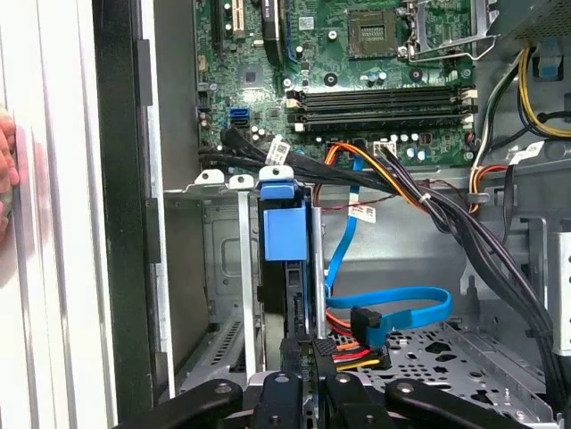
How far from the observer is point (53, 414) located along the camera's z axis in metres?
0.357

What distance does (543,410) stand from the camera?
18.4 centimetres

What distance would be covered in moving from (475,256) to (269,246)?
0.437 feet

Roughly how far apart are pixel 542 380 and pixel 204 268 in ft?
0.880

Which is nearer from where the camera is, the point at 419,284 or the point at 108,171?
the point at 108,171

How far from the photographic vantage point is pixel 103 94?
0.165 meters

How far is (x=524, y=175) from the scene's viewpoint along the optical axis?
0.805ft

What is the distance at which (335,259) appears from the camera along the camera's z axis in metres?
0.271

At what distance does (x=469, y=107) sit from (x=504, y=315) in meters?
0.172

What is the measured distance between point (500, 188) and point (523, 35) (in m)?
0.120

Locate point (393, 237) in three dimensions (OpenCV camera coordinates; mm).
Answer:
(105, 18, 336)

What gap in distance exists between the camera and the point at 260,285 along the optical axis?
187 millimetres

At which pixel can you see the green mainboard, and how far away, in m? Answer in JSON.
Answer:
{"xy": [357, 71], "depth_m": 0.314}

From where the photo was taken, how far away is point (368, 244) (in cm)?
33.7

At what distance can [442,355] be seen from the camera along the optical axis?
10.72 inches

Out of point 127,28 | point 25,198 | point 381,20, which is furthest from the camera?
point 25,198

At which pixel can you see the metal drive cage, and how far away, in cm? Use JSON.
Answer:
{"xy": [223, 268], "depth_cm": 33.9}

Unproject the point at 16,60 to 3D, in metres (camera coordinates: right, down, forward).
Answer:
(-0.266, -0.157, 0.349)

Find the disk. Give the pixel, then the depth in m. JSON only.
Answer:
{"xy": [286, 229], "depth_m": 0.181}

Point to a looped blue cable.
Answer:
(393,308)

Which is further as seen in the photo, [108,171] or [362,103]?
[362,103]
